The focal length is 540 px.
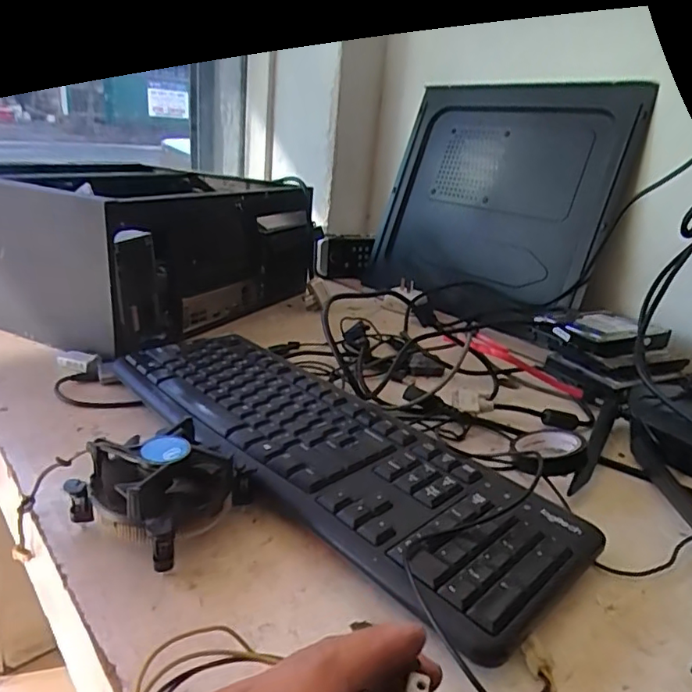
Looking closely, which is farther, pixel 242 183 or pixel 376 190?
pixel 376 190

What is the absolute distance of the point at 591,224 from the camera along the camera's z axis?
68.0 centimetres

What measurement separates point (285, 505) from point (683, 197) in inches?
20.37

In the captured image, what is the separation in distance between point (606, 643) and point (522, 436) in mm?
194

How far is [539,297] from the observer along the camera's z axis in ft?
2.40

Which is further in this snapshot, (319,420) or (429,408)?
(429,408)

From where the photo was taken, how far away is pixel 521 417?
1.737 ft

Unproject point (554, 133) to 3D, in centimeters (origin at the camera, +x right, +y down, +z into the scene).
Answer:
(27.1, -27.5, 70.5)

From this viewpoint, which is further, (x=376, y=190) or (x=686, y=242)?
(x=376, y=190)

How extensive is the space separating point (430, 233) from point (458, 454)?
473mm

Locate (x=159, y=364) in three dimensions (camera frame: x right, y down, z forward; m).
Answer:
(-0.175, 0.017, 0.512)

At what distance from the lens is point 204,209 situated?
603 mm

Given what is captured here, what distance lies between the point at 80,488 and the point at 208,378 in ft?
0.56

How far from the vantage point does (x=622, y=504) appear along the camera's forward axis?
0.42 meters

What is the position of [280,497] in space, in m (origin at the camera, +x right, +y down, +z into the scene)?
(-0.045, 0.105, 0.375)

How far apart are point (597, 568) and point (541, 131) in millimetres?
571

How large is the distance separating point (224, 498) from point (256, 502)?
3.4 cm

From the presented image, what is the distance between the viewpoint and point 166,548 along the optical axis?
12.45 inches

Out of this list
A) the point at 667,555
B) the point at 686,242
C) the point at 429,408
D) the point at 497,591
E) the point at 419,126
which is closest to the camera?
the point at 497,591

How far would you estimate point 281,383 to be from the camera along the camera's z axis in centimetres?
50.3

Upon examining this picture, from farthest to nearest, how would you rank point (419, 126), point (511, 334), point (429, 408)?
point (419, 126) > point (511, 334) > point (429, 408)

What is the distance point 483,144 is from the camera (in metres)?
0.79

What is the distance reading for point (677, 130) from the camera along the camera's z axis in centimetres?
62.6
